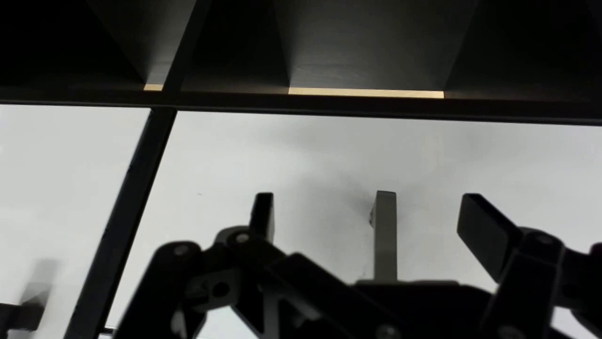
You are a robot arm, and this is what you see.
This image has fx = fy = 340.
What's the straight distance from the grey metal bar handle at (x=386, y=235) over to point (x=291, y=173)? 86 millimeters
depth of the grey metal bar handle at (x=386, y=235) 188 millimeters
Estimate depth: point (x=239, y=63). 444 millimeters
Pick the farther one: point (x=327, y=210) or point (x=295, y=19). point (x=295, y=19)
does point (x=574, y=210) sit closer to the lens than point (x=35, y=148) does yes
